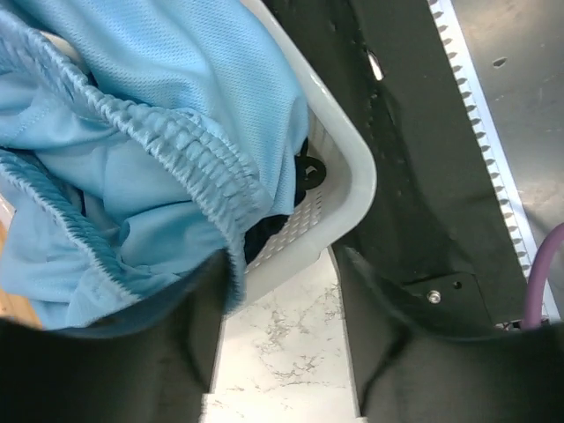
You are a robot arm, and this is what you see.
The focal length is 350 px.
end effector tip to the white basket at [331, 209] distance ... 2.9 inches
